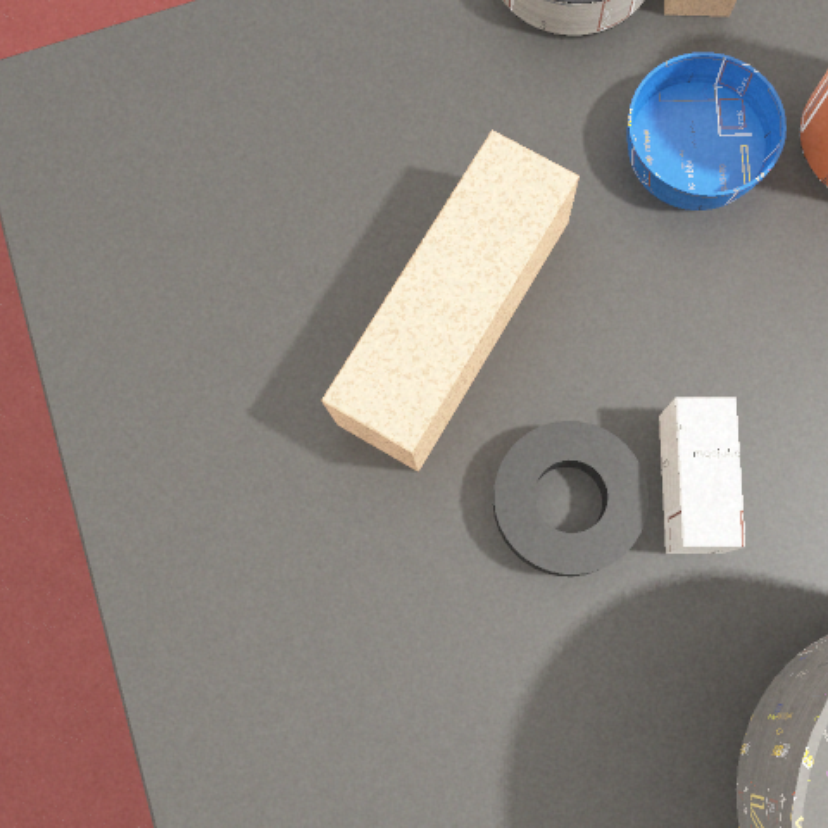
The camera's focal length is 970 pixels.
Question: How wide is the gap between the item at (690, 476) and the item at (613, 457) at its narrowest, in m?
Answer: 0.010 m

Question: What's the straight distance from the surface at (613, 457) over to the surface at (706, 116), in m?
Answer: 0.180 m

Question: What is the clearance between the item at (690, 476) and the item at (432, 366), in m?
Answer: 0.083 m

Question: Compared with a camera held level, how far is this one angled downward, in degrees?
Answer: 77 deg

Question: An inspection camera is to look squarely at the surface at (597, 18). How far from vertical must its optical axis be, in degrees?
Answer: 90 deg

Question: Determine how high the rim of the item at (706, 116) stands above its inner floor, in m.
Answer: 0.019 m

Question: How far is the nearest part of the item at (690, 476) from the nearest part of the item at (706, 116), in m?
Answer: 0.098 m

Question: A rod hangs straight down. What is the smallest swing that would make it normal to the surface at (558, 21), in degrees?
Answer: 90 deg

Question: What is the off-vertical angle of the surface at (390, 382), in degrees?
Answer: 90 deg

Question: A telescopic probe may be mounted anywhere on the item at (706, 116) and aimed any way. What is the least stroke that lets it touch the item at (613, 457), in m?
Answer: 0.117 m

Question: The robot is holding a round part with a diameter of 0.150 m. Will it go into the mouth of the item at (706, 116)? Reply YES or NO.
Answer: NO

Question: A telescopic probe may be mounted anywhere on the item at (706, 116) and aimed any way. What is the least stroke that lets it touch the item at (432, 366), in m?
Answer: 0.038 m

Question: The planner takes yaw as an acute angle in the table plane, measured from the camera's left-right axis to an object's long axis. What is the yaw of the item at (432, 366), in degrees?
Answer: 59 deg

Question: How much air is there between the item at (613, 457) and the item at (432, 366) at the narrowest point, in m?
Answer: 0.032 m

